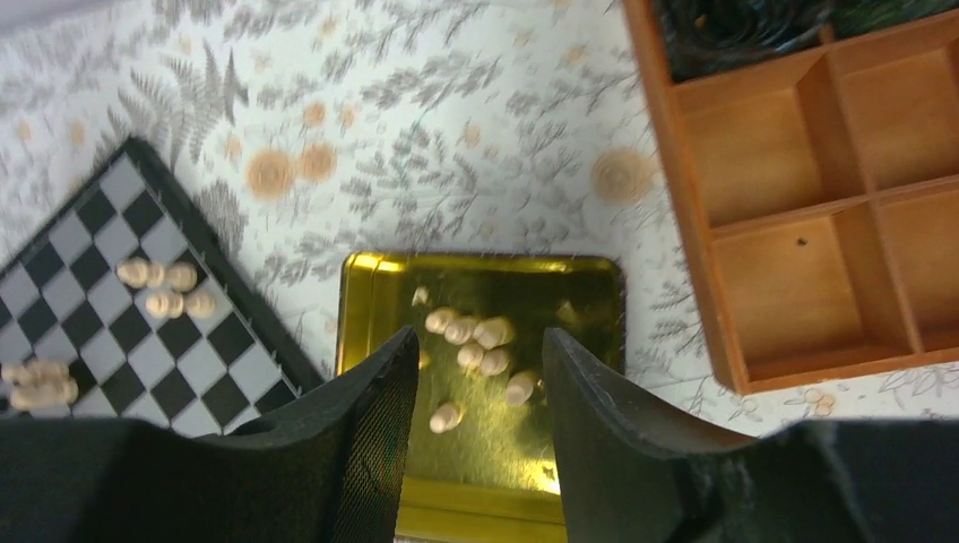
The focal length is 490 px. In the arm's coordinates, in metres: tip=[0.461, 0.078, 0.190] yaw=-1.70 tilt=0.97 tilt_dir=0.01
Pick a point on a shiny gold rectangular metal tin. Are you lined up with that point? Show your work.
Shiny gold rectangular metal tin: pixel (481, 485)
Spot straight below the gripper: (538, 326)
Error right in the image ≈ -0.040 m
Error up in the image ≈ -0.106 m
Image right, in the arm's axes = (cos(yaw), sin(yaw)) = (cos(-1.70), sin(-1.70)) = (-0.129, -0.992)
Image up, in the arm's axes = (-sin(yaw), cos(yaw)) = (0.992, -0.129)
Move = error right · image right + error up · image up = -0.040 · (-0.129, -0.992) + (-0.106) · (0.992, -0.129) = (-0.100, 0.053) m
New position = tip + move = (0.461, 0.078) + (-0.100, 0.053) = (0.361, 0.131) m
Length of the move = √((-0.100)² + 0.053²) = 0.113 m
Lined up (within 0.02 m)? 0.113 ≥ 0.02, so no
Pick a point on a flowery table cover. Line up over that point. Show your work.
Flowery table cover: pixel (397, 125)
Spot straight below the gripper: (538, 326)
Error right in the image ≈ -0.101 m
Error up in the image ≈ 0.147 m
Image right, in the arm's axes = (cos(yaw), sin(yaw)) = (cos(-1.70), sin(-1.70)) = (-0.129, -0.992)
Image up, in the arm's axes = (-sin(yaw), cos(yaw)) = (0.992, -0.129)
Move = error right · image right + error up · image up = -0.101 · (-0.129, -0.992) + 0.147 · (0.992, -0.129) = (0.159, 0.081) m
New position = tip + move = (0.461, 0.078) + (0.159, 0.081) = (0.620, 0.159) m
Length of the move = √(0.159² + 0.081²) = 0.178 m
Lined up before the move (within 0.02 m)? 0.178 ≥ 0.02, so no
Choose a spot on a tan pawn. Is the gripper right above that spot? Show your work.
Tan pawn: pixel (494, 330)
Spot straight below the gripper: (538, 326)
Error right in the image ≈ -0.024 m
Error up in the image ≈ -0.002 m
Image right, in the arm's axes = (cos(yaw), sin(yaw)) = (cos(-1.70), sin(-1.70)) = (-0.129, -0.992)
Image up, in the arm's axes = (-sin(yaw), cos(yaw)) = (0.992, -0.129)
Move = error right · image right + error up · image up = -0.024 · (-0.129, -0.992) + (-0.002) · (0.992, -0.129) = (0.001, 0.024) m
New position = tip + move = (0.461, 0.078) + (0.001, 0.024) = (0.462, 0.102) m
Length of the move = √(0.001² + 0.024²) = 0.024 m
Lined up (within 0.02 m)? 0.024 ≥ 0.02, so no
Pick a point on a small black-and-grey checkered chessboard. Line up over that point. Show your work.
Small black-and-grey checkered chessboard: pixel (184, 372)
Spot straight below the gripper: (538, 326)
Error right in the image ≈ -0.261 m
Error up in the image ≈ -0.034 m
Image right, in the arm's axes = (cos(yaw), sin(yaw)) = (cos(-1.70), sin(-1.70)) = (-0.129, -0.992)
Image up, in the arm's axes = (-sin(yaw), cos(yaw)) = (0.992, -0.129)
Move = error right · image right + error up · image up = -0.261 · (-0.129, -0.992) + (-0.034) · (0.992, -0.129) = (0.000, 0.263) m
New position = tip + move = (0.461, 0.078) + (0.000, 0.263) = (0.461, 0.341) m
Length of the move = √(0.000² + 0.263²) = 0.263 m
Lined up before the move (within 0.02 m)? 0.263 ≥ 0.02, so no
